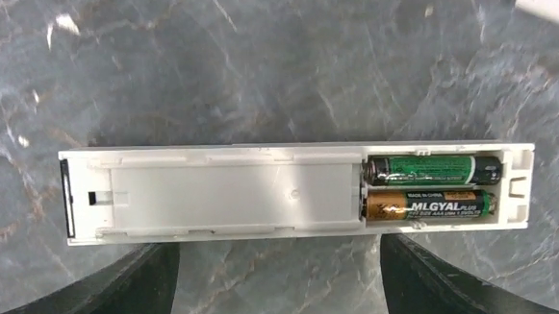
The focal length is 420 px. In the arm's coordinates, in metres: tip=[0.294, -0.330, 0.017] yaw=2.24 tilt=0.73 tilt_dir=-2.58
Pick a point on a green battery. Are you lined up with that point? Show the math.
Green battery: pixel (432, 167)
Going straight down, the gripper lands at: (276, 236)
Offset right in the picture ≈ 0.047 m
Offset up in the picture ≈ 0.028 m
Picture right, in the arm's axes = (cos(yaw), sin(yaw)) = (cos(2.24), sin(2.24)) = (-0.620, 0.784)
Picture up, in the arm's axes = (-sin(yaw), cos(yaw)) = (-0.784, -0.620)
Move = offset right × picture right + offset up × picture up = 0.047 × (-0.620, 0.784) + 0.028 × (-0.784, -0.620) = (-0.051, 0.019) m
Goal = tip + move = (0.294, -0.330) + (-0.051, 0.019) = (0.243, -0.311) m
Distance to move = √((-0.051)² + 0.019²) = 0.054 m
Lined up (within 0.02 m)? 0.054 ≥ 0.02, so no
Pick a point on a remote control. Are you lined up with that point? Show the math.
Remote control: pixel (215, 193)
Going straight down, the gripper lands at: (276, 236)
Offset right in the picture ≈ -0.020 m
Offset up in the picture ≈ 0.021 m
Picture right, in the arm's axes = (cos(yaw), sin(yaw)) = (cos(2.24), sin(2.24)) = (-0.620, 0.784)
Picture up, in the arm's axes = (-sin(yaw), cos(yaw)) = (-0.784, -0.620)
Move = offset right × picture right + offset up × picture up = -0.020 × (-0.620, 0.784) + 0.021 × (-0.784, -0.620) = (-0.004, -0.029) m
Goal = tip + move = (0.294, -0.330) + (-0.004, -0.029) = (0.290, -0.359) m
Distance to move = √((-0.004)² + (-0.029)²) = 0.029 m
Lined up (within 0.02 m)? 0.029 ≥ 0.02, so no
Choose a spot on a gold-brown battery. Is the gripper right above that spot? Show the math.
Gold-brown battery: pixel (427, 205)
Going straight down, the gripper lands at: (276, 236)
Offset right in the picture ≈ 0.047 m
Offset up in the picture ≈ 0.015 m
Picture right, in the arm's axes = (cos(yaw), sin(yaw)) = (cos(2.24), sin(2.24)) = (-0.620, 0.784)
Picture up, in the arm's axes = (-sin(yaw), cos(yaw)) = (-0.784, -0.620)
Move = offset right × picture right + offset up × picture up = 0.047 × (-0.620, 0.784) + 0.015 × (-0.784, -0.620) = (-0.041, 0.028) m
Goal = tip + move = (0.294, -0.330) + (-0.041, 0.028) = (0.253, -0.302) m
Distance to move = √((-0.041)² + 0.028²) = 0.050 m
Lined up (within 0.02 m)? 0.050 ≥ 0.02, so no
